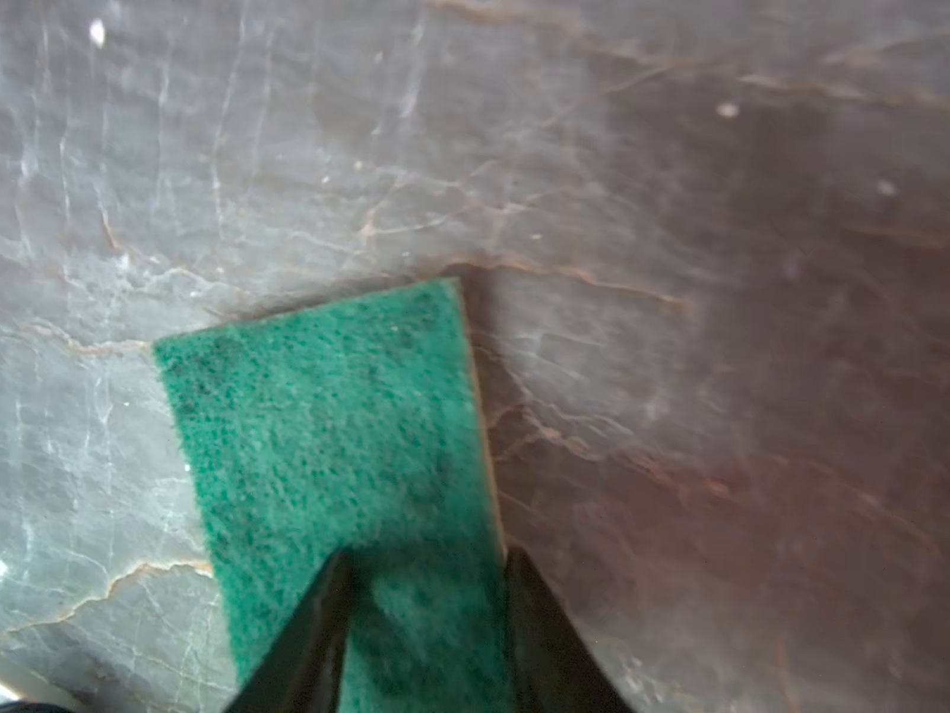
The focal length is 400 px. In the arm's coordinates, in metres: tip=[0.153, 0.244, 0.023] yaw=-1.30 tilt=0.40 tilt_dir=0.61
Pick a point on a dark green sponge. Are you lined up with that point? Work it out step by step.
Dark green sponge: pixel (326, 402)
Spot straight below the gripper: (415, 575)
Gap right in the image ≈ -0.019 m
Gap up in the image ≈ 0.041 m
Image right, in the arm's axes = (cos(yaw), sin(yaw)) = (cos(-1.30), sin(-1.30)) = (0.267, -0.964)
Image up, in the arm's axes = (-sin(yaw), cos(yaw)) = (0.964, 0.267)
Move = gap right * image right + gap up * image up = -0.019 * (0.267, -0.964) + 0.041 * (0.964, 0.267) = (0.034, 0.029) m
Target = tip + move = (0.153, 0.244) + (0.034, 0.029) = (0.187, 0.273) m
Length of the move = sqrt(0.034^2 + 0.029^2) = 0.045 m
Lined up (within 0.02 m)? 0.045 >= 0.02, so no
